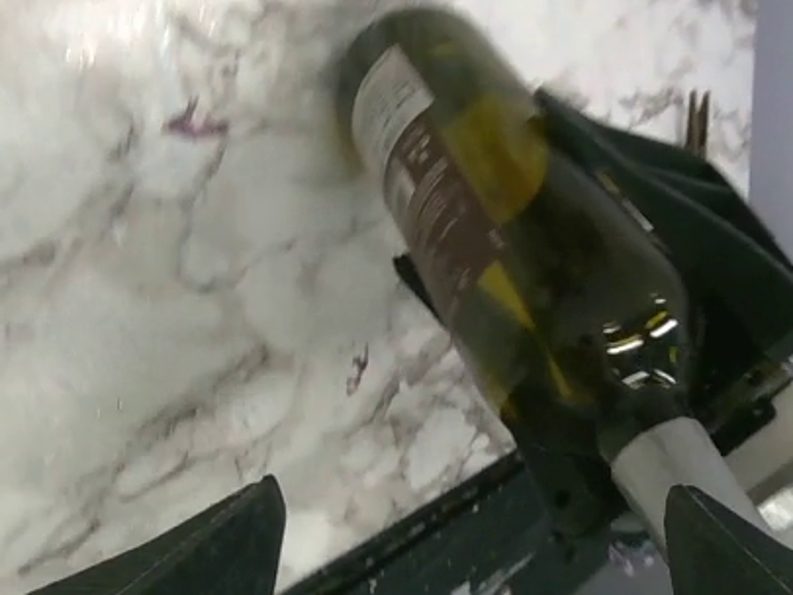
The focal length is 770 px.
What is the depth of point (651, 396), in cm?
21.1
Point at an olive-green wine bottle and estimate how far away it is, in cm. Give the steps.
Position in the image: (560, 300)
Opposite edges: (451, 333), (643, 227)
Span in the image = sqrt((643 - 451)^2 + (333 - 227)^2) = 219 px
Real span ≈ 6.8 cm
Distance = focal length * real span / span in the image = 770 * 6.8 / 219 = 23.9 cm
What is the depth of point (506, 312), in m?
0.231
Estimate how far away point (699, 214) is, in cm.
25.0
